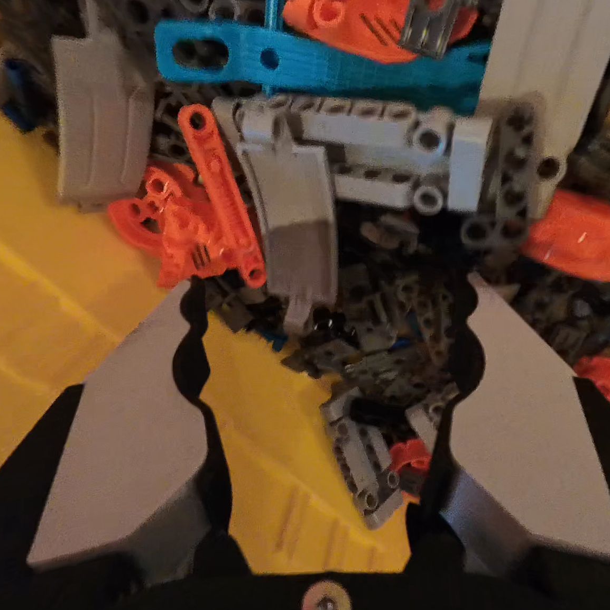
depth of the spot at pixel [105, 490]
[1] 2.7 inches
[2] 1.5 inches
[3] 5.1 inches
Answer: [1]
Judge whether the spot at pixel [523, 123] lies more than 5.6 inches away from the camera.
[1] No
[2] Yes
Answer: [1]
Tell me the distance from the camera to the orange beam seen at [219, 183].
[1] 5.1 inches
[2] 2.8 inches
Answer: [1]
